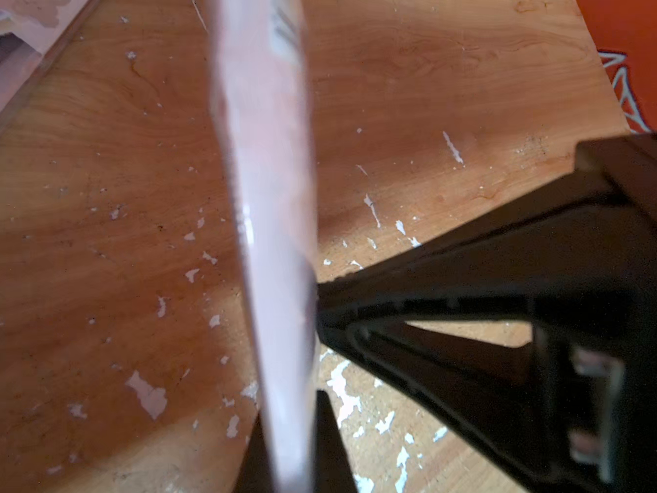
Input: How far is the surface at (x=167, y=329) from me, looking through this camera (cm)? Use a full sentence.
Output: The depth of the surface at (x=167, y=329) is 14.1cm.
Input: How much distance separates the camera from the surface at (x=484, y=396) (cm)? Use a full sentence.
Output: The surface at (x=484, y=396) is at a depth of 10.1cm.
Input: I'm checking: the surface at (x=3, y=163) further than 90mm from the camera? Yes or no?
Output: Yes.
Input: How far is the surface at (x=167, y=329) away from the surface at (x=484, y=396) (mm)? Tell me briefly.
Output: Straight-line distance, the surface at (x=167, y=329) to the surface at (x=484, y=396): 121mm.
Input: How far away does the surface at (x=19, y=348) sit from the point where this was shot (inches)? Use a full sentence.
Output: The range from the camera to the surface at (x=19, y=348) is 4.5in.
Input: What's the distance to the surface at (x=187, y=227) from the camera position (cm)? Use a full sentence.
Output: The depth of the surface at (x=187, y=227) is 15.2cm.
